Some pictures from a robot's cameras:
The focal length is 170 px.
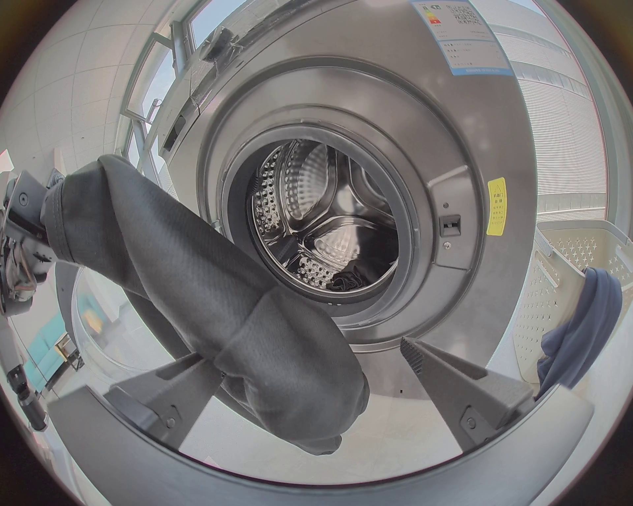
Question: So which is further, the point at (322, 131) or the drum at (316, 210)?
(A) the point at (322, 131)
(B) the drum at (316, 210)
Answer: (B)

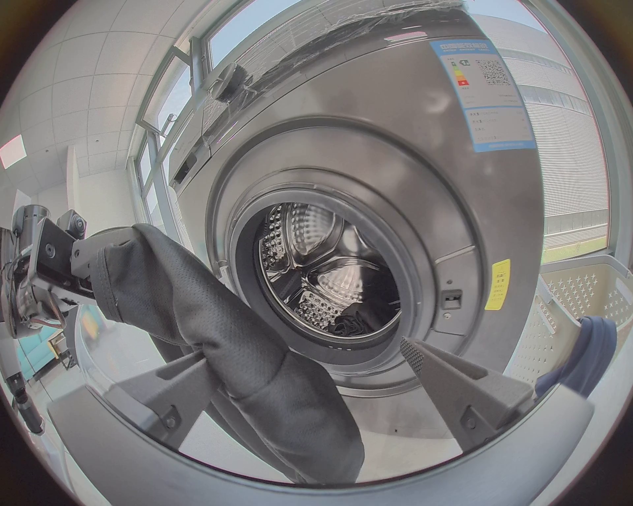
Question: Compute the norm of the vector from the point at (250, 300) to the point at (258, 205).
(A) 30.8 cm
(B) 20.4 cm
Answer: (B)

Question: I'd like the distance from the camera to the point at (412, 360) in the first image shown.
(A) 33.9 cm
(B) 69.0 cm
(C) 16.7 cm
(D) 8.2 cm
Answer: (D)

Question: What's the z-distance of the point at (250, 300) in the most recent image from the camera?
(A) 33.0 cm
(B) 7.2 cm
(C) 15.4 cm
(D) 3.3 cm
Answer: (A)

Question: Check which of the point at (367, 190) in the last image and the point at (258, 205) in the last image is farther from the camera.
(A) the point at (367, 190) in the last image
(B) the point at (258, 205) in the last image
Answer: (B)

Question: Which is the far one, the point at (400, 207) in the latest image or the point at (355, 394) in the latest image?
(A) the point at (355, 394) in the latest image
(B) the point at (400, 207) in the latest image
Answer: (A)

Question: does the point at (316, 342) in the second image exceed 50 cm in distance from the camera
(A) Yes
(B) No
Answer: (B)

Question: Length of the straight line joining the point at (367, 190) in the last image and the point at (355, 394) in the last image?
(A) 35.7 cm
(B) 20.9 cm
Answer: (A)

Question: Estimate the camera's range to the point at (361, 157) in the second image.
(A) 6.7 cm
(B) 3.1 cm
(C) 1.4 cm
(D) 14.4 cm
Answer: (D)

